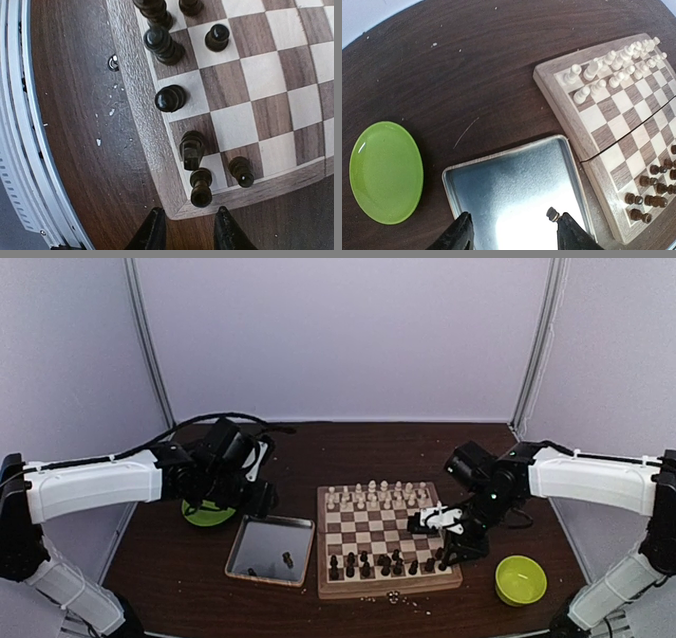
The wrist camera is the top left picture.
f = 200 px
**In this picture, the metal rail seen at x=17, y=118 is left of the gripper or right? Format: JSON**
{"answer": "left"}

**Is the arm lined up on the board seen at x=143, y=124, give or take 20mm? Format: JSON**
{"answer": false}

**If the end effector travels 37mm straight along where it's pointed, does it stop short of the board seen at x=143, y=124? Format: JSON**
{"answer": true}

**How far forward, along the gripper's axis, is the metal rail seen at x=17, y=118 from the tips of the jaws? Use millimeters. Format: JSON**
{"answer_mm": 89}

